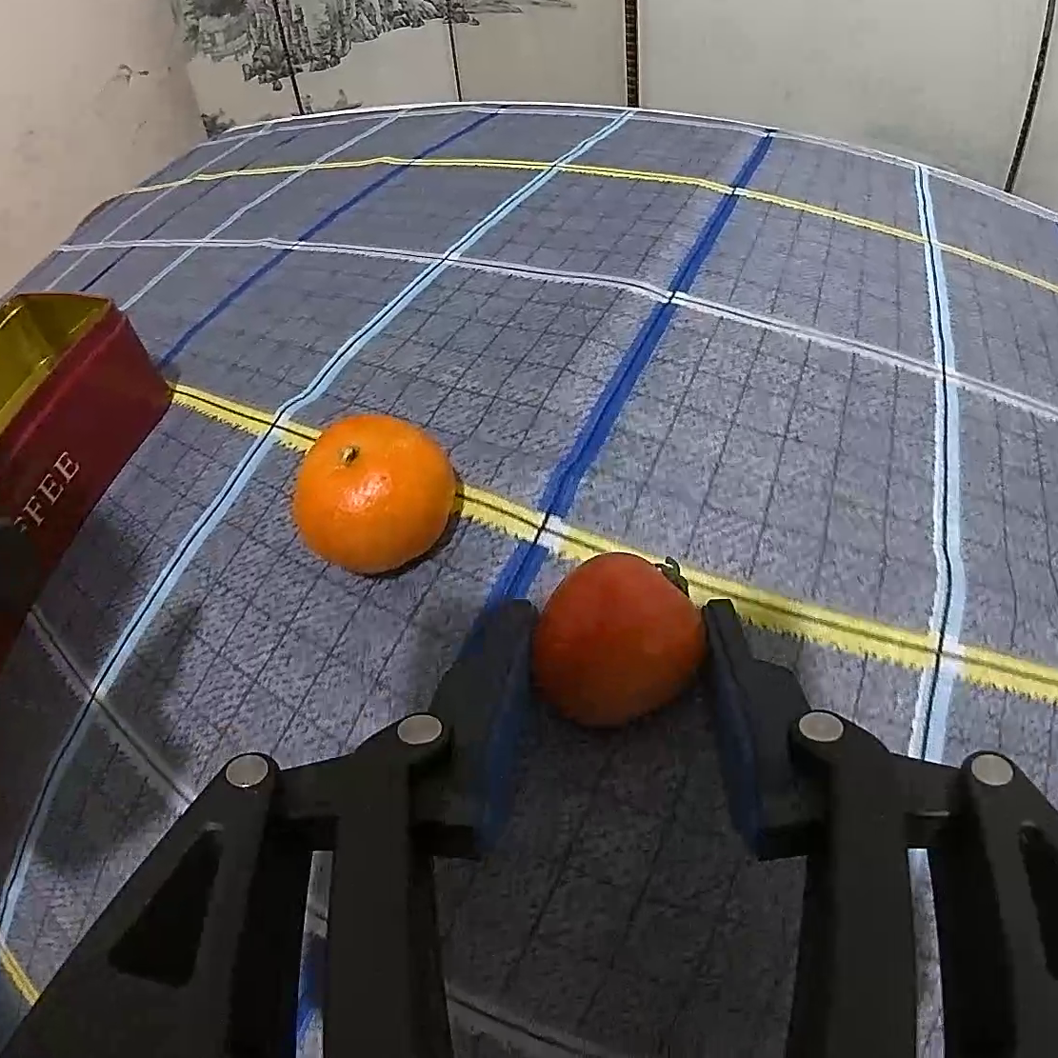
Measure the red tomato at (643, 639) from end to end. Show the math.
True span ≈ 3.2 cm
Opposite edges: (532, 639), (705, 639)
Apparent span = 705 - 532 = 173 px
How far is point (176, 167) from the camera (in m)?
0.439
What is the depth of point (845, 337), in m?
0.192
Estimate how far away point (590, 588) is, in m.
0.104
